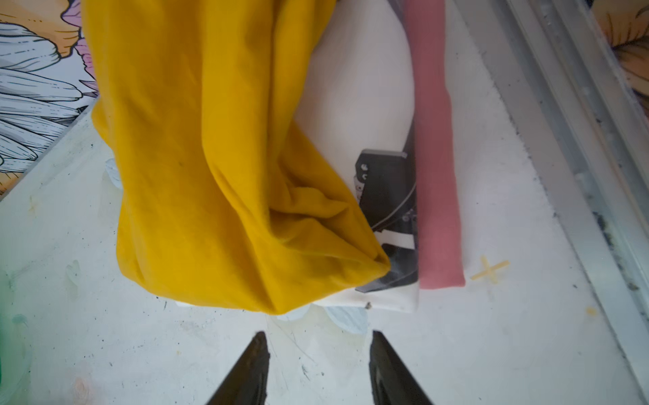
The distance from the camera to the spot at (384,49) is 0.11 m.
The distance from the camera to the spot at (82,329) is 0.32 m.
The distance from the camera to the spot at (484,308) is 0.15 m.
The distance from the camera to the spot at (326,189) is 0.12 m.
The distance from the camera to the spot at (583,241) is 0.14 m.
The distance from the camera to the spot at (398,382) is 0.07 m.
